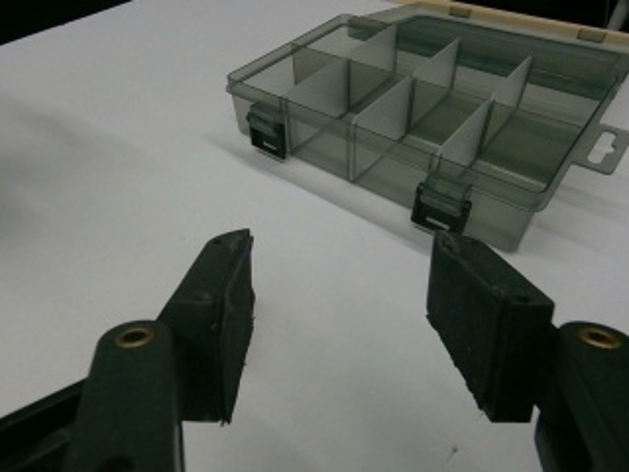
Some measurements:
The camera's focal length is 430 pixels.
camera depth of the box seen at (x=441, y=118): 262 mm.
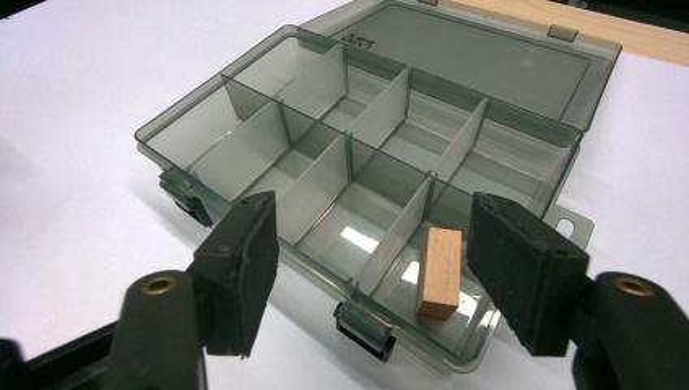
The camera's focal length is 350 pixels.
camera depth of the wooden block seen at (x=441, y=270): 152 mm.
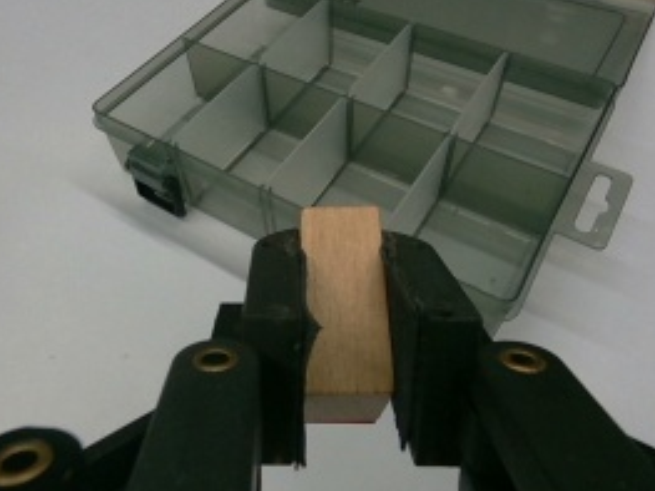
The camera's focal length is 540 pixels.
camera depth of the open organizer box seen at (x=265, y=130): 280 mm.
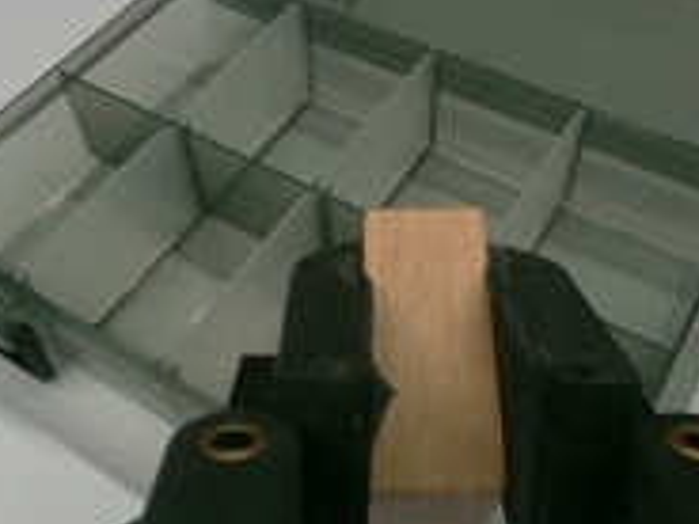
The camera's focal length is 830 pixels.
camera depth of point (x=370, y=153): 238 mm.
